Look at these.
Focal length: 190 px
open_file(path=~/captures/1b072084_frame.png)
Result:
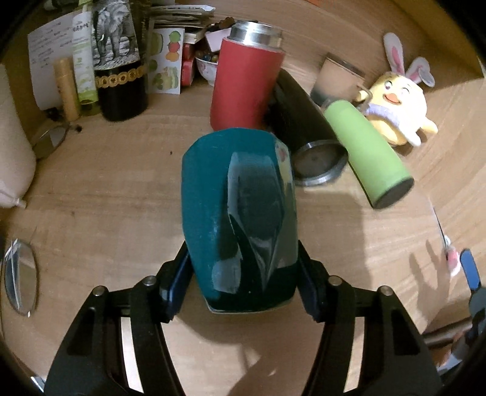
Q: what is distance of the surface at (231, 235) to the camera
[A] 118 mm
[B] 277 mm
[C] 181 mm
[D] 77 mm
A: D
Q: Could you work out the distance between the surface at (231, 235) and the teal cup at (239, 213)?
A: 10 mm.
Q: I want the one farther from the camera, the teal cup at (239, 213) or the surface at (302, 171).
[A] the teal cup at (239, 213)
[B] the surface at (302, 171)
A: B
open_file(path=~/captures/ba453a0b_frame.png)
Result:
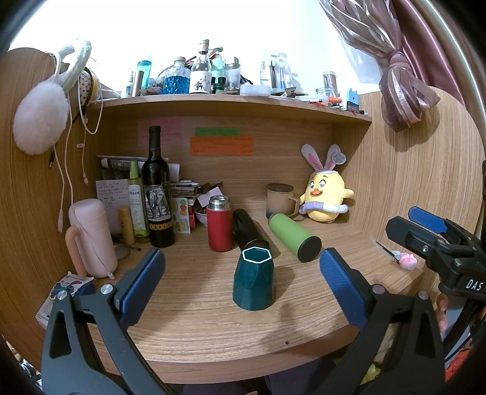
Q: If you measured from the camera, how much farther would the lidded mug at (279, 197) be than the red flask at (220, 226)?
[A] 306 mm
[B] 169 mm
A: B
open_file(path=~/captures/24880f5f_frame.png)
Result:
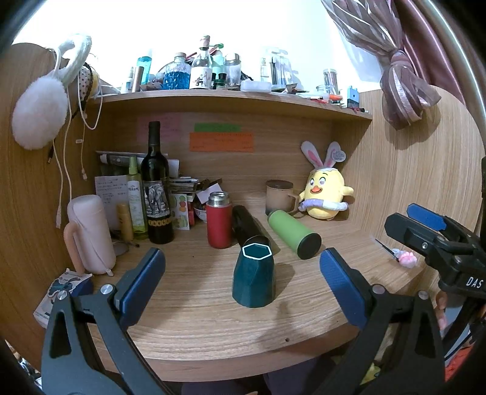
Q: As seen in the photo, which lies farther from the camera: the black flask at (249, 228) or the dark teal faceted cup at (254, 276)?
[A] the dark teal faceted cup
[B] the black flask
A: B
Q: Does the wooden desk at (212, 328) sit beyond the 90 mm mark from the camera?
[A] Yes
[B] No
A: A
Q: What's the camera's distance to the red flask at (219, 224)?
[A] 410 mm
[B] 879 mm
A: A
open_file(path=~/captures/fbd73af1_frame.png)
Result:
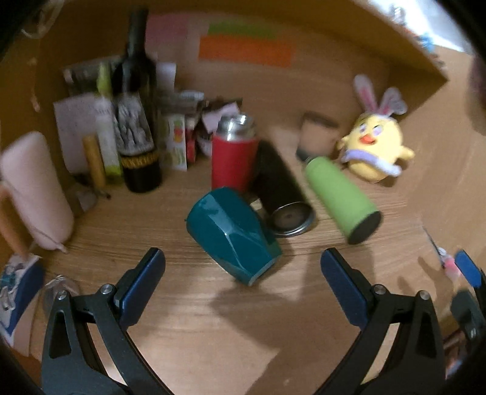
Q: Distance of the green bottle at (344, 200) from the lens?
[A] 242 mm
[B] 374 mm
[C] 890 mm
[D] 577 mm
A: A
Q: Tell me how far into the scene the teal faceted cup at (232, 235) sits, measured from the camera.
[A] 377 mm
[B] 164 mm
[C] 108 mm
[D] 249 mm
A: B
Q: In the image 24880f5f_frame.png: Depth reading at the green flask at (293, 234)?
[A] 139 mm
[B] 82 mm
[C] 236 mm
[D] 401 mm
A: D
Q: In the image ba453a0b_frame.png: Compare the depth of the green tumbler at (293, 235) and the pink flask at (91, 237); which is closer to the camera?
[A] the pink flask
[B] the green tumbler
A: A
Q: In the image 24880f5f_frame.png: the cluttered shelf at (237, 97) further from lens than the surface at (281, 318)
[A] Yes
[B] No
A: A
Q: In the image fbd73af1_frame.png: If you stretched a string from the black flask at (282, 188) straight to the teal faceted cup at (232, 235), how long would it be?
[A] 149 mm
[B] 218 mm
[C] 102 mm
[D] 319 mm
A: C
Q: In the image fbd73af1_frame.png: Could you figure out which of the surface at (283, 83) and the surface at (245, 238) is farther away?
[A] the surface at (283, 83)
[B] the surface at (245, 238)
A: A
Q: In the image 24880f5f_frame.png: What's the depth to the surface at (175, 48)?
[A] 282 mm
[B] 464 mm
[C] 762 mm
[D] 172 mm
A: B
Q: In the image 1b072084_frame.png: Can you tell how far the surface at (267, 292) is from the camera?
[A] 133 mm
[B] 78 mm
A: B
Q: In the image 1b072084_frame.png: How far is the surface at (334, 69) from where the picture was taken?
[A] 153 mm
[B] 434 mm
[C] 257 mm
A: C
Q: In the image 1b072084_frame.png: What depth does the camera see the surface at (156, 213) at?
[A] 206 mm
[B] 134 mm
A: B
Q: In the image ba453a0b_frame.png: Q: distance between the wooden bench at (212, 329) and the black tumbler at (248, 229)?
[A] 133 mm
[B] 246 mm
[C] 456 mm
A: B
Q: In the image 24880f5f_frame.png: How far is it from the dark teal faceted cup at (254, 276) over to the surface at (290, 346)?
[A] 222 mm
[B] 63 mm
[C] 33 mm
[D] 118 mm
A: D
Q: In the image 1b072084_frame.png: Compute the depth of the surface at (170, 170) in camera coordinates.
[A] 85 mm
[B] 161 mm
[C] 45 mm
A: B
